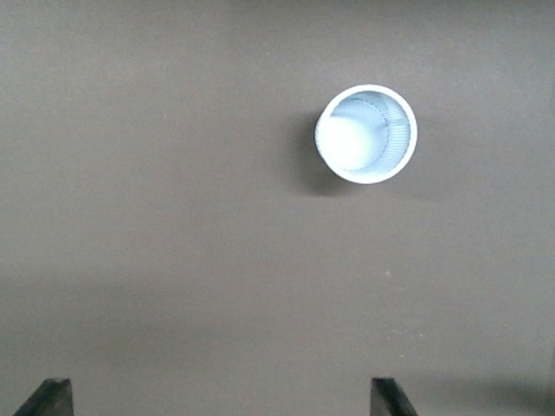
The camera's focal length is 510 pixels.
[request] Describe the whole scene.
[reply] A round, pale cup-like container with a white rim sits on a plain grey-brown surface. The tips of two dark gripper fingers show at the bottom edge of the photo. The rest of the surface is mostly bare, with a few tiny pale specks and some soft shadows.
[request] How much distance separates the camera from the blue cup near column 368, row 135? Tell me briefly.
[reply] 55.6 cm or so.
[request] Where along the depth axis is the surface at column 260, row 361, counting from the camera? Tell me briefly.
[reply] Somewhere near 60.2 cm.
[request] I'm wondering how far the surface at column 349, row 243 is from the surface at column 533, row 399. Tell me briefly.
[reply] I'd say 29.2 cm.
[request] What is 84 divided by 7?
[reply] 12
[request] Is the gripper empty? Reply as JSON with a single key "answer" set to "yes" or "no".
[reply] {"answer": "yes"}
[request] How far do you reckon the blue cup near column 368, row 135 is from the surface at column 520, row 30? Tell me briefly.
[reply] Roughly 19.5 cm.
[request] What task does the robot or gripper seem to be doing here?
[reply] Possibly reaching for a cup
